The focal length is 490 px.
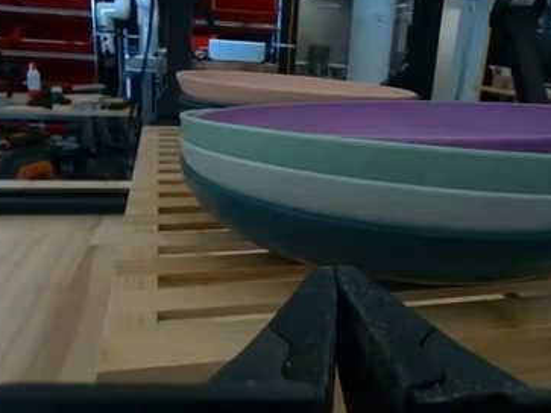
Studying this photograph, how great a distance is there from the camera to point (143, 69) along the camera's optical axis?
240.3cm

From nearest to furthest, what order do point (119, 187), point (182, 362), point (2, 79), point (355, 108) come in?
point (182, 362) < point (355, 108) < point (119, 187) < point (2, 79)

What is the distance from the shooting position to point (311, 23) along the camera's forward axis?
5.032 m

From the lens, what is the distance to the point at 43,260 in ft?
1.917

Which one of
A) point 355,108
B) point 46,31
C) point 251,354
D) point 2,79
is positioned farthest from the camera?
point 46,31

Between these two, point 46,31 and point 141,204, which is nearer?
point 141,204

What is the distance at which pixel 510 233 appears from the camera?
0.457 ft

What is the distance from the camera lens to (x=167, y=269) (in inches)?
7.49

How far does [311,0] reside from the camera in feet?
16.327

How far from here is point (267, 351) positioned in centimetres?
6.8

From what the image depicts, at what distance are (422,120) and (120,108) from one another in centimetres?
271.0

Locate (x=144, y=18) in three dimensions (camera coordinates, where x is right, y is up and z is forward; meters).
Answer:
(-0.625, 0.903, 2.387)

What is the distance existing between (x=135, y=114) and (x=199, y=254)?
2666 millimetres

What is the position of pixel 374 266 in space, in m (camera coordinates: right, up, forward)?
(0.031, -0.019, 0.153)

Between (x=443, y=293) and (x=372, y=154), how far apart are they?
0.066 metres

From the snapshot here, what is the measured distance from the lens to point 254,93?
1.220ft

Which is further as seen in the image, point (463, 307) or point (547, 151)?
point (463, 307)

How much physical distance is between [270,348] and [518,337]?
0.117m

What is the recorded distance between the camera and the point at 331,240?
0.502 feet

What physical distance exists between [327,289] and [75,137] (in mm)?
3037

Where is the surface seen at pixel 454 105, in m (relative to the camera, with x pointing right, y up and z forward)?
(0.116, 0.065, 0.313)

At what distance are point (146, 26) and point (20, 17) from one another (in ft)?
6.438
